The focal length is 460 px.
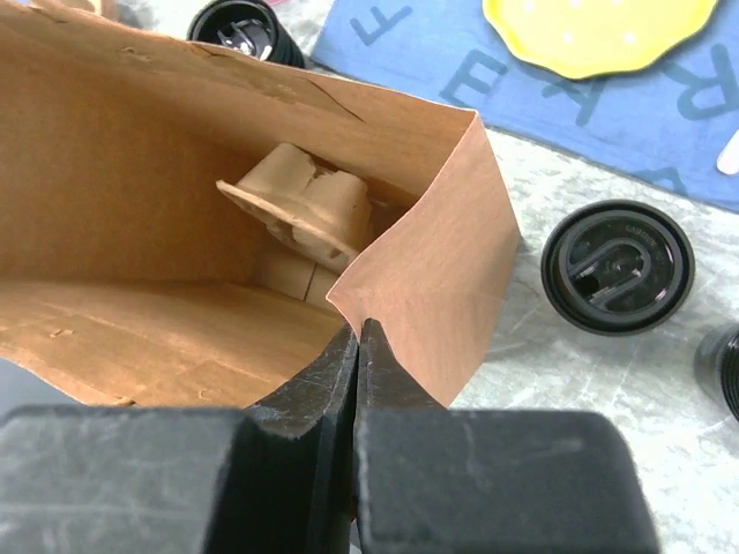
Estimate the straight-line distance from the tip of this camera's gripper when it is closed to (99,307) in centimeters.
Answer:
17.2

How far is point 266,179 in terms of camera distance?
262 millimetres

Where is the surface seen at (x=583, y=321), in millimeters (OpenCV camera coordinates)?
(134, 30, 295)

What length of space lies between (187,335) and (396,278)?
12.5 centimetres

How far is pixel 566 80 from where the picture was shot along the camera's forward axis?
39.8cm

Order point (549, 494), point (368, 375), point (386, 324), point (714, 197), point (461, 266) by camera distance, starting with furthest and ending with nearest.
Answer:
point (714, 197), point (461, 266), point (386, 324), point (368, 375), point (549, 494)

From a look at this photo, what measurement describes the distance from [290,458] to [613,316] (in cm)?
27.5

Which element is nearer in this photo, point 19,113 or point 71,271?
point 19,113

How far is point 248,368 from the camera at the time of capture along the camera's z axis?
0.201m

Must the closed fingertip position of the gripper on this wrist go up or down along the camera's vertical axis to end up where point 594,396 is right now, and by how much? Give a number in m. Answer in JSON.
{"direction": "down", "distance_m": 0.083}

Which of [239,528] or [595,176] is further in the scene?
[595,176]

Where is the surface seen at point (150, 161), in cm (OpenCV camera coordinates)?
(-15.7, -7.8, 31.0)

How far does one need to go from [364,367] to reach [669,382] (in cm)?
35.6

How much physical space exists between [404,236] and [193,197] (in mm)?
258

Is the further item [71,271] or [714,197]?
[714,197]

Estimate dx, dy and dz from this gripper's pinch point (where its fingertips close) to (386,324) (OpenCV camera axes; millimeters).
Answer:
(8, -1, 13)

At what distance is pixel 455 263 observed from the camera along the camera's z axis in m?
0.208

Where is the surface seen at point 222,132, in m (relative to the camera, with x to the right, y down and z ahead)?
(-0.101, -0.093, 0.294)

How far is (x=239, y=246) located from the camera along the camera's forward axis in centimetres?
41.2

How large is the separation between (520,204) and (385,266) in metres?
0.291

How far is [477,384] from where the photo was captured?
0.406 metres

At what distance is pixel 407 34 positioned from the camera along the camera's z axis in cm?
44.7

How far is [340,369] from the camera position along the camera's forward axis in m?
0.099

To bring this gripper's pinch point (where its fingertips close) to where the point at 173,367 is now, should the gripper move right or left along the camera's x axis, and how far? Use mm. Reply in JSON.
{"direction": "left", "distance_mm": 80}

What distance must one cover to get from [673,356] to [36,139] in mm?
462

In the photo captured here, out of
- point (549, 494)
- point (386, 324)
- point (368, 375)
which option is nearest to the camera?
point (549, 494)

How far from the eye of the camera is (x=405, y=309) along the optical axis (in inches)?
7.00
